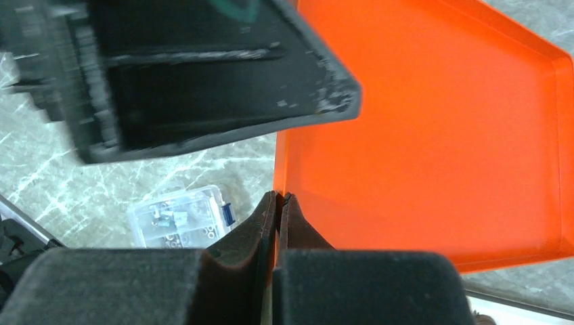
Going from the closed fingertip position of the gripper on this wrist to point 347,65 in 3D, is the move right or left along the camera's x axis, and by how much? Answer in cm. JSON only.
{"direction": "right", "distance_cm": 4.0}

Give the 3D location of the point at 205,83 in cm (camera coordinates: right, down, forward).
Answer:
(-2.5, -2.3, 8.6)

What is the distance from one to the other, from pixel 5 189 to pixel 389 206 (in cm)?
61.1

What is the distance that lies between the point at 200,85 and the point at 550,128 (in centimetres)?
34.7

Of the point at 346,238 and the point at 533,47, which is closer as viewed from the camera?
the point at 346,238

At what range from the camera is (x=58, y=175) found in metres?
0.46

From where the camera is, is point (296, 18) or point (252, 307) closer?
point (252, 307)

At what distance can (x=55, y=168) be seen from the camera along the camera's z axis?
45.8cm

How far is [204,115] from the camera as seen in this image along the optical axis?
0.290 feet

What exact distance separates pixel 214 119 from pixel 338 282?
0.07 metres

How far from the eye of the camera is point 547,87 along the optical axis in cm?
28.6

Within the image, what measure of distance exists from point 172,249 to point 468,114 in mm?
253

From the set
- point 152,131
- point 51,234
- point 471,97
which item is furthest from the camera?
point 51,234

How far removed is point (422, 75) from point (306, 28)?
5.88 inches

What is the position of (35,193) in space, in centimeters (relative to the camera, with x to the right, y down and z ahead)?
(-41.5, 5.3, 46.9)

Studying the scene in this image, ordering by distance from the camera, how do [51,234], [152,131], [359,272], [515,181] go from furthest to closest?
[51,234] → [515,181] → [152,131] → [359,272]

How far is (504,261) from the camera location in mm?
239

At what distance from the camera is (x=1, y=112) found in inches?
18.43

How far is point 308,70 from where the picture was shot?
0.315 ft

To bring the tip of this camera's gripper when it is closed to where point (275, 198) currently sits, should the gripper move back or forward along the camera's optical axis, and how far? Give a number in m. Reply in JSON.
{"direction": "back", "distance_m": 0.019}

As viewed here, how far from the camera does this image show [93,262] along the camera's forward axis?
33 mm

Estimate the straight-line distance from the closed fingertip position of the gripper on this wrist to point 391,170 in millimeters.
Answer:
83

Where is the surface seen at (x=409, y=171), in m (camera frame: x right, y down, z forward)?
(0.079, 0.007, 0.198)

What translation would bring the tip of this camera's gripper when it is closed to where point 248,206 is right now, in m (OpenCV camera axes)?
(-0.054, 0.043, 0.256)

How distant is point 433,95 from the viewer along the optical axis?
0.697 feet

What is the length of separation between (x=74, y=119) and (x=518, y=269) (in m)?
0.45
